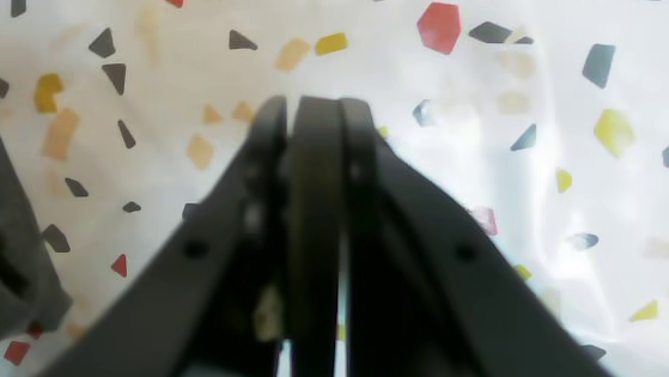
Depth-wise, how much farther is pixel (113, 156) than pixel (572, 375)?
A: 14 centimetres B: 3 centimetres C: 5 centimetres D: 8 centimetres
A
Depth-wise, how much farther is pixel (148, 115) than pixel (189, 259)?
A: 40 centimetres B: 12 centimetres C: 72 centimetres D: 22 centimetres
B
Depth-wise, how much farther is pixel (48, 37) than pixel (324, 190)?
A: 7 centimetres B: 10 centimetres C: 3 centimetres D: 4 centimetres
B
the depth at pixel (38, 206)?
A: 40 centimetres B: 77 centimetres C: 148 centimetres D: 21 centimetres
D
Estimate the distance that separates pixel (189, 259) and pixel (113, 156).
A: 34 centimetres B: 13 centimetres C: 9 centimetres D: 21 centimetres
B
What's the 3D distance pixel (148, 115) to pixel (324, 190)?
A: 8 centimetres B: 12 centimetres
B
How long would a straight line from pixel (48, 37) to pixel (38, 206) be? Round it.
5 centimetres
